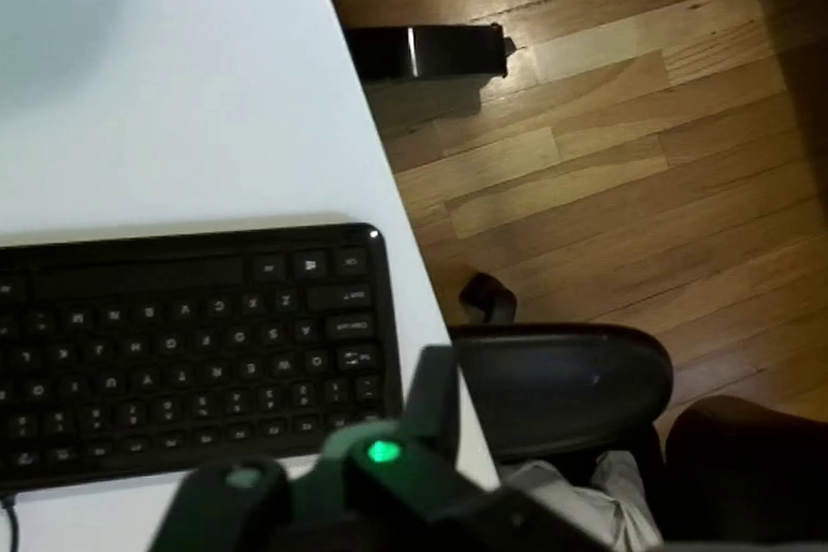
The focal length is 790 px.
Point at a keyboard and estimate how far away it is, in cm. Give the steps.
Location: (89, 361)
Endpoints: (97, 242), (115, 477)
Apparent span = sqrt((115 - 97)^2 + (477 - 242)^2) = 236 px
Actual span ≈ 13.6 cm
Distance = focal length * actual span / apparent span = 790 * 13.6 / 236 = 45.5 cm
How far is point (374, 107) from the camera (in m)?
1.212
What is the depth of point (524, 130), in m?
1.261
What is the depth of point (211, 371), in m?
0.463
